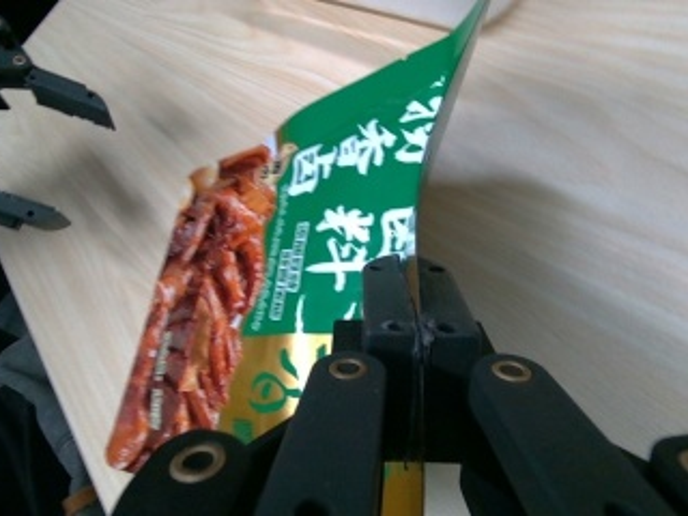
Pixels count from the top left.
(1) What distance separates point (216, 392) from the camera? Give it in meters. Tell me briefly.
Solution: Depth: 0.195 m.
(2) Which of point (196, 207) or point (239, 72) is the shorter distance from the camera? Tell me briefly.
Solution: Closer: point (196, 207)
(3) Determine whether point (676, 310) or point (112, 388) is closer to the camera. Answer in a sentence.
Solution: That's point (676, 310).
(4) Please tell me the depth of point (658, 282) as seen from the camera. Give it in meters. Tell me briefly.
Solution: 0.144 m, roughly.
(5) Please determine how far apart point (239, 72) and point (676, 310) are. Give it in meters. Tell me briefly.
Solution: About 0.265 m.
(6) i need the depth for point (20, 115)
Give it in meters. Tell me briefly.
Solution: 0.438 m from the camera.
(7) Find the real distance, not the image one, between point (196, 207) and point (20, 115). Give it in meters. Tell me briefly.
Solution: approx 0.310 m
